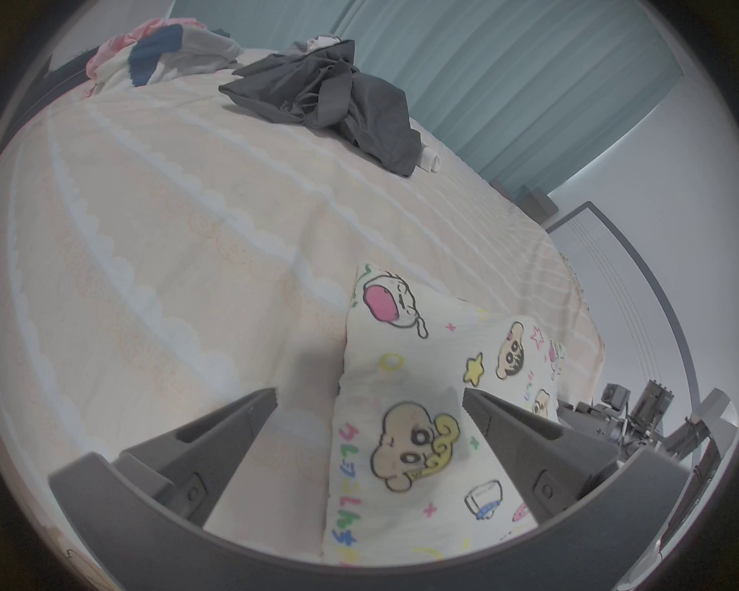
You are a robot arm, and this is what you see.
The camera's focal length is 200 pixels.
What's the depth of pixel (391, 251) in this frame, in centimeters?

18.0 cm.

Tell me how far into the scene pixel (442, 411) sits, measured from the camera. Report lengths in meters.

0.092 m.

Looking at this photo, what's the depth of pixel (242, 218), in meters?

0.117 m.

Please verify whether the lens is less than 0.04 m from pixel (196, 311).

No.

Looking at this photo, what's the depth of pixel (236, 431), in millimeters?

56 mm.

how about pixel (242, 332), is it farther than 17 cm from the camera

No.

